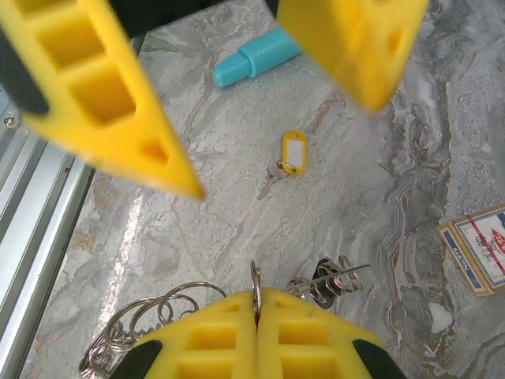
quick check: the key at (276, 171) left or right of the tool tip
right

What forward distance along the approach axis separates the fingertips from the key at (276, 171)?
187mm

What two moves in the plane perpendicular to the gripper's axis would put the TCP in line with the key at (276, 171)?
20mm to the right, 31mm down

